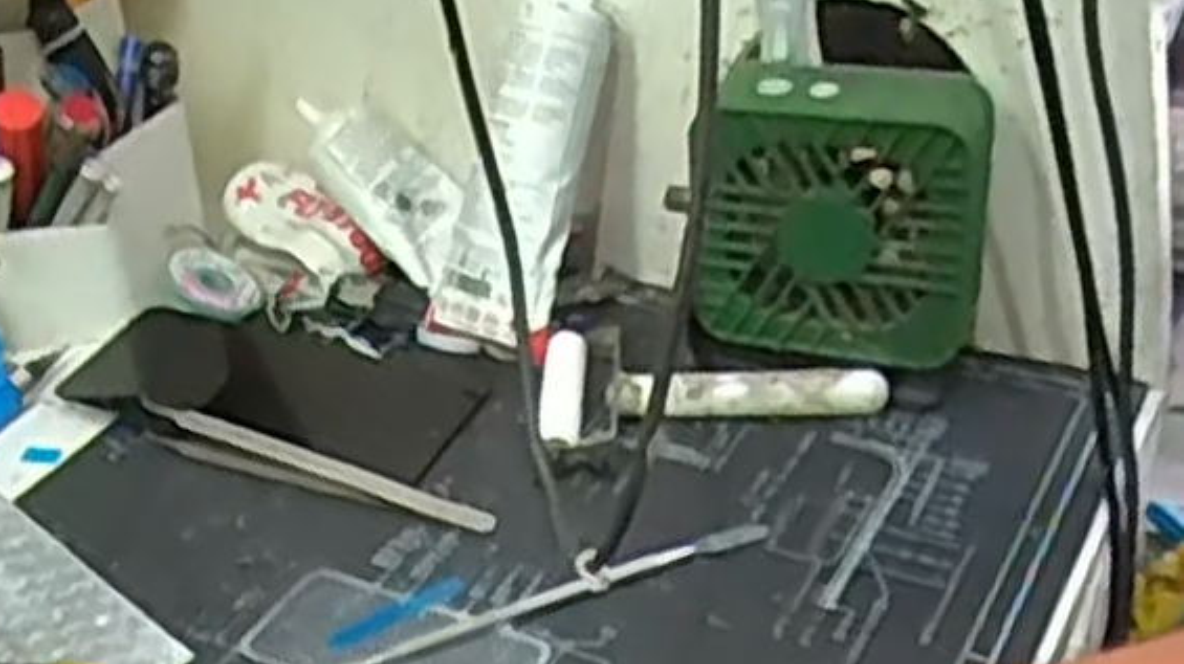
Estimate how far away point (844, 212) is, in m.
0.54
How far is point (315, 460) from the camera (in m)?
0.56
